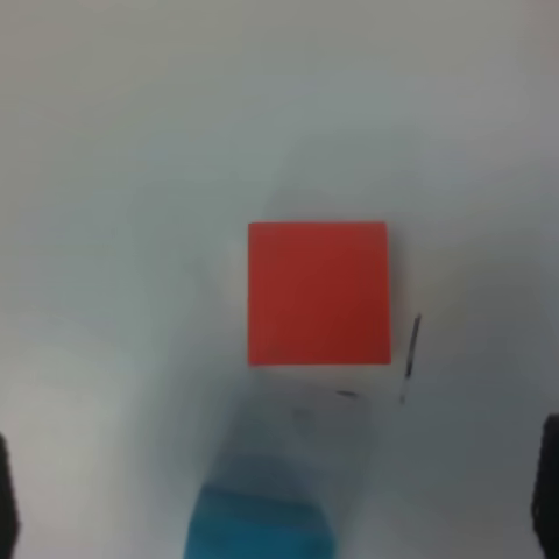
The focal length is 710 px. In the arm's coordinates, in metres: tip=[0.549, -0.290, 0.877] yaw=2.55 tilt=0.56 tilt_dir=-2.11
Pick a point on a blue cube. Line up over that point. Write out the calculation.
Blue cube: at (261, 524)
Where the gripper would land: (251, 429)
Gap right in the picture ~ 0.002 m
Gap up in the picture ~ -0.023 m
Picture right, in the arm's axes = (cos(yaw), sin(yaw)) = (cos(2.55), sin(2.55)) = (-0.830, 0.558)
Picture up, in the arm's axes = (-sin(yaw), cos(yaw)) = (-0.558, -0.830)
Move = gap right * picture right + gap up * picture up = 0.002 * (-0.830, 0.558) + (-0.023) * (-0.558, -0.830) = (0.011, 0.020) m
Goal = tip + move = (0.549, -0.290) + (0.011, 0.020) = (0.560, -0.270) m
Length of the move = sqrt(0.011**2 + 0.020**2) = 0.023 m
Lined up before the move (within 0.02 m)? 0.023 >= 0.02, so no
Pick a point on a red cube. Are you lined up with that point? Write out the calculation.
Red cube: at (318, 295)
Where the gripper would land: (251, 429)
Gap right in the picture ~ 0.018 m
Gap up in the picture ~ 0.038 m
Picture right, in the arm's axes = (cos(yaw), sin(yaw)) = (cos(2.55), sin(2.55)) = (-0.830, 0.558)
Picture up, in the arm's axes = (-sin(yaw), cos(yaw)) = (-0.558, -0.830)
Move = gap right * picture right + gap up * picture up = 0.018 * (-0.830, 0.558) + 0.038 * (-0.558, -0.830) = (-0.036, -0.021) m
Goal = tip + move = (0.549, -0.290) + (-0.036, -0.021) = (0.513, -0.311) m
Length of the move = sqrt((-0.036)**2 + (-0.021)**2) = 0.042 m
Lined up (within 0.02 m)? 0.042 >= 0.02, so no
